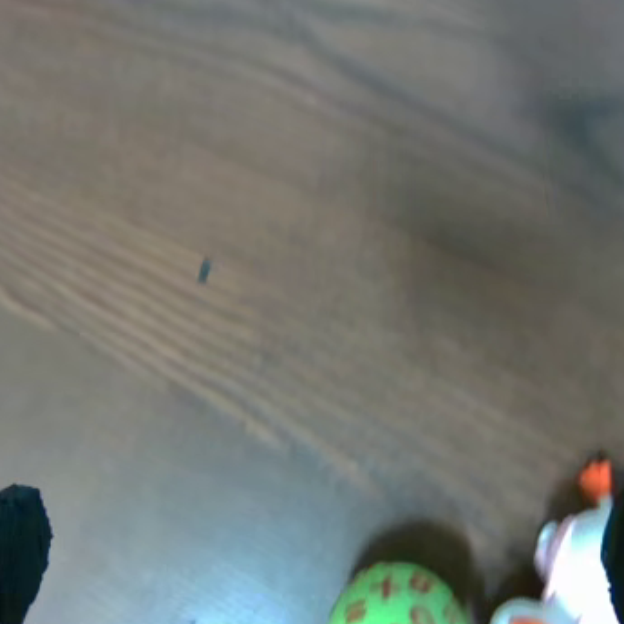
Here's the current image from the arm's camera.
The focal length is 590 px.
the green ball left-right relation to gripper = Right.
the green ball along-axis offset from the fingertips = 10 centimeters.
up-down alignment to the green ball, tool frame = 15 centimeters down.
